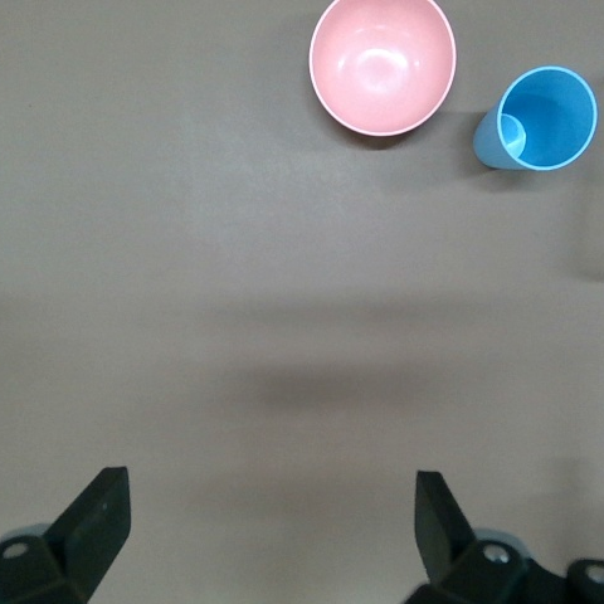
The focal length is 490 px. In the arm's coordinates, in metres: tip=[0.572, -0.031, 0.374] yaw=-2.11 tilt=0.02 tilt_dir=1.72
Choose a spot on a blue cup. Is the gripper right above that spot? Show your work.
Blue cup: pixel (541, 125)
Going straight down, the gripper lands at: (300, 315)
Gap right in the picture: about 0.236 m
Gap up in the picture: about 0.188 m
Picture right, in the arm's axes = (cos(yaw), sin(yaw)) = (cos(-2.11), sin(-2.11)) = (-0.513, -0.858)
Picture up, in the arm's axes = (-sin(yaw), cos(yaw)) = (0.858, -0.513)
Move = gap right * picture right + gap up * picture up = 0.236 * (-0.513, -0.858) + 0.188 * (0.858, -0.513) = (0.040, -0.299) m
New position = tip + move = (0.572, -0.031) + (0.040, -0.299) = (0.612, -0.330) m
Length of the move = sqrt(0.040^2 + (-0.299)^2) = 0.302 m
Lined up (within 0.02 m)? 0.302 >= 0.02, so no
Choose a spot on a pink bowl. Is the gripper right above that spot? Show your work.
Pink bowl: pixel (383, 55)
Going straight down, the gripper lands at: (300, 315)
Gap right in the picture: about 0.086 m
Gap up in the picture: about 0.260 m
Picture right, in the arm's axes = (cos(yaw), sin(yaw)) = (cos(-2.11), sin(-2.11)) = (-0.513, -0.858)
Picture up, in the arm's axes = (-sin(yaw), cos(yaw)) = (0.858, -0.513)
Move = gap right * picture right + gap up * picture up = 0.086 * (-0.513, -0.858) + 0.260 * (0.858, -0.513) = (0.179, -0.207) m
New position = tip + move = (0.572, -0.031) + (0.179, -0.207) = (0.751, -0.238) m
Length of the move = sqrt(0.179^2 + (-0.207)^2) = 0.274 m
Lined up (within 0.02 m)? 0.274 >= 0.02, so no
